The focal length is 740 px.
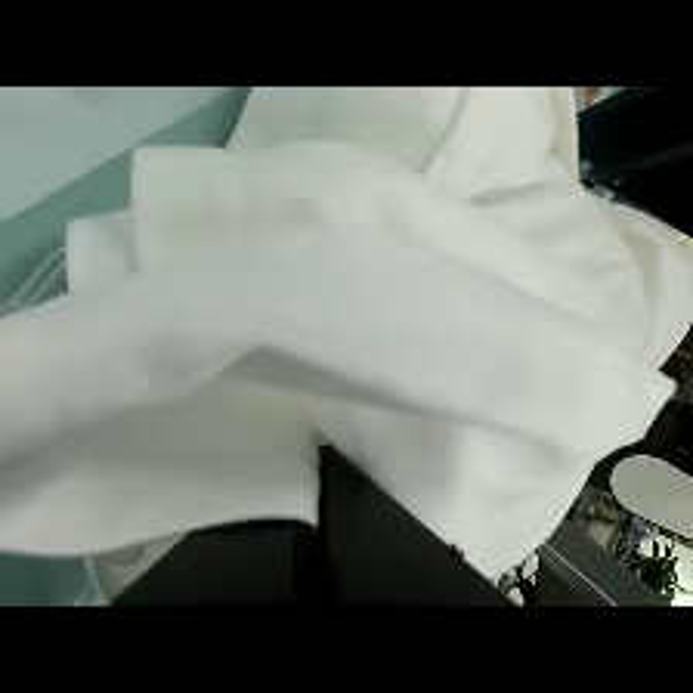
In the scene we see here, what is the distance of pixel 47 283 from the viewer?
19.7 cm

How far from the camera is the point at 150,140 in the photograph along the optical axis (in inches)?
8.15

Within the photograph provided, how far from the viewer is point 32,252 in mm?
189

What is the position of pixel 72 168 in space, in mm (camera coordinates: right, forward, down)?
(-64, 189, -48)

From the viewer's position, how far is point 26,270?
18.9 centimetres

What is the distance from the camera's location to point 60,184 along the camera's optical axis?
188 millimetres

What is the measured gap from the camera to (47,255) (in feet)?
0.634

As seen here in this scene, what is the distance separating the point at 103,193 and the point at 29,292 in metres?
0.033

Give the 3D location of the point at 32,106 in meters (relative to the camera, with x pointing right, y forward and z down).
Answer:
(-0.068, 0.173, -0.059)

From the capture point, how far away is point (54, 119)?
179mm

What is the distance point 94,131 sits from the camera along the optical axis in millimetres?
190

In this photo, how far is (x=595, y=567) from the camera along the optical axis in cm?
46.2

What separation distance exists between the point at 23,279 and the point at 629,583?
407 mm

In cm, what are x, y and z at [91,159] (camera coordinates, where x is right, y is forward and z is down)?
(-6.0, 19.3, -5.2)

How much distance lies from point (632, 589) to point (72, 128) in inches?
16.40
